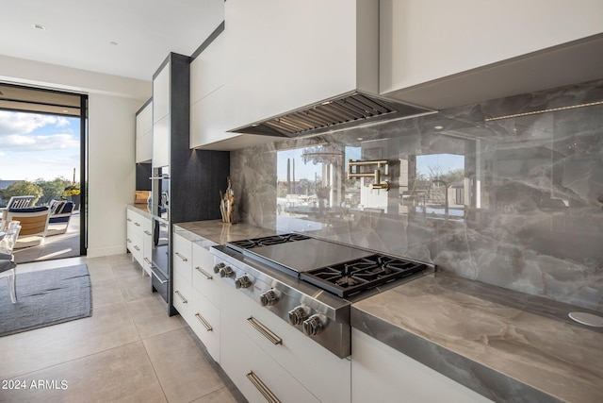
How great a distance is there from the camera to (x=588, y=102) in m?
0.91

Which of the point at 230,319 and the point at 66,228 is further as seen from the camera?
the point at 66,228

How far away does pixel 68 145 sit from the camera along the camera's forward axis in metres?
4.89

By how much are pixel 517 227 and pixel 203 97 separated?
7.88 ft

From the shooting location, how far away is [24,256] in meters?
4.62

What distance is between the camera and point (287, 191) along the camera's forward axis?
89.4 inches

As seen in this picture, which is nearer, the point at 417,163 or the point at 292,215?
the point at 417,163

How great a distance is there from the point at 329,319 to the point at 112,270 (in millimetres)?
4301

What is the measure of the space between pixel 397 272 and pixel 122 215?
5315mm

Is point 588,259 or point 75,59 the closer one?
point 588,259

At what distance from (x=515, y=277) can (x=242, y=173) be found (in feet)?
7.66

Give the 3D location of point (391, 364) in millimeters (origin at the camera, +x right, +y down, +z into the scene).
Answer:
(257, 465, 842)

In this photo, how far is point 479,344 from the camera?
712 mm

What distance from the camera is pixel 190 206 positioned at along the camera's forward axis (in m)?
2.85

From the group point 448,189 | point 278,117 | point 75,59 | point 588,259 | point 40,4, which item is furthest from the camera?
point 75,59

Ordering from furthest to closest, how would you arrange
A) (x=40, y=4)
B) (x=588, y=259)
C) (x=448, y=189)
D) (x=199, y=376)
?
(x=40, y=4), (x=199, y=376), (x=448, y=189), (x=588, y=259)

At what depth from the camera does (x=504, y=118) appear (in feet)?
3.57

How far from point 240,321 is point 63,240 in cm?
540

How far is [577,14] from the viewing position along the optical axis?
65cm

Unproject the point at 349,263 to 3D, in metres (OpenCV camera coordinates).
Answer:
(0.22, 0.29, 1.37)

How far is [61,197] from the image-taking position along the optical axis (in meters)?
4.98

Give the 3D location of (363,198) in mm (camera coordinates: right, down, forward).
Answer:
(344, -16, 1644)

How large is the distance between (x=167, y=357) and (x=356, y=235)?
1670 mm
